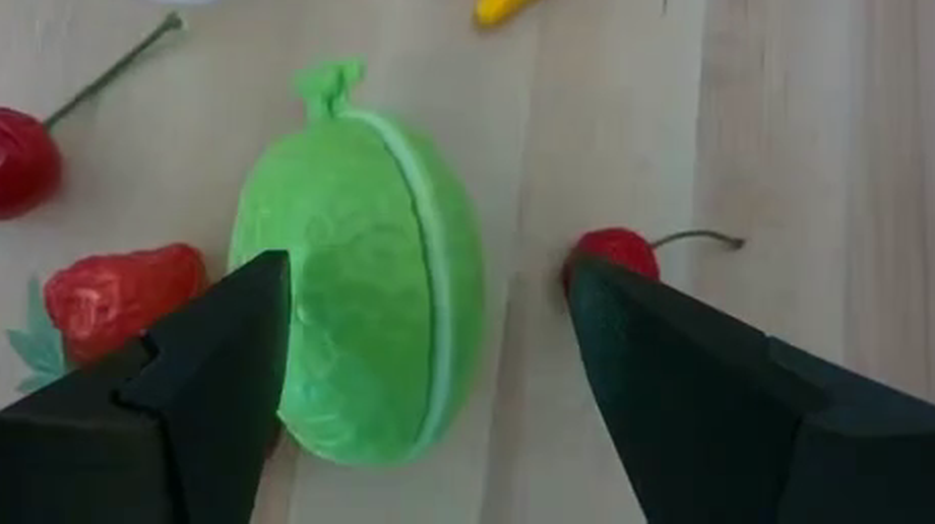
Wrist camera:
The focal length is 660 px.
- A gripper sweeps horizontally across the image from the right edge to the left edge. Which does it pass first, the strawberry at (114, 299) or the green fruit at (366, 291)?
= the green fruit
- If this photo were rotated 90 degrees counterclockwise, would the strawberry at (114, 299) be above or below the green fruit at (366, 291)?
= below
